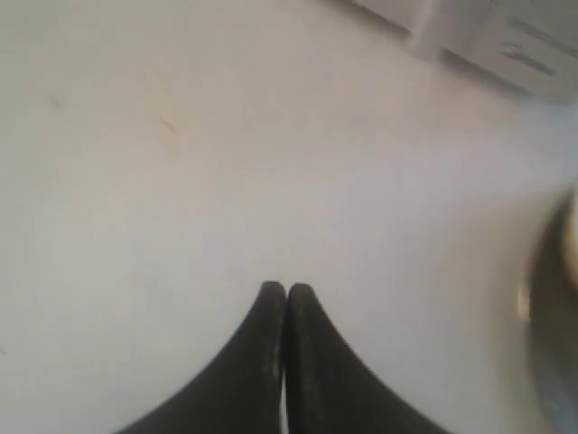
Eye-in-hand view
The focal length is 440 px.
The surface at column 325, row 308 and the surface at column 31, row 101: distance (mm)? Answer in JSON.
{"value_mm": 259}
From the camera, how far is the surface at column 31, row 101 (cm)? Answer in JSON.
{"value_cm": 33}
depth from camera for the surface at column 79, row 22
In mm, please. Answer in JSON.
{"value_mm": 348}
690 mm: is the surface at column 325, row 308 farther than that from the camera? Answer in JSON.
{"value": false}
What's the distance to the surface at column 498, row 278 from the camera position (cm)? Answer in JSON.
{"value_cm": 29}
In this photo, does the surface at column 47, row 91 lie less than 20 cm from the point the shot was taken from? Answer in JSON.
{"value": false}
